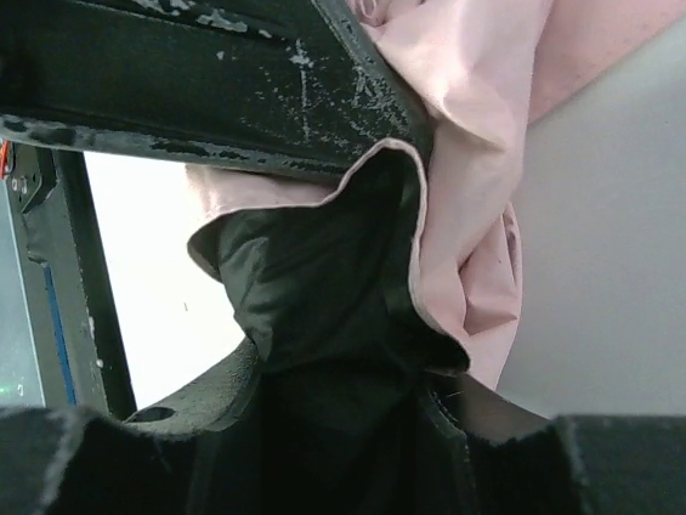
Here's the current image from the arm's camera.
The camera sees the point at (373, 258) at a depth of 9.0cm.
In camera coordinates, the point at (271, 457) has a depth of 9.7cm.
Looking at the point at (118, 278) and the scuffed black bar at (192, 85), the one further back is the point at (118, 278).
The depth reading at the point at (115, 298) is 29.1cm.
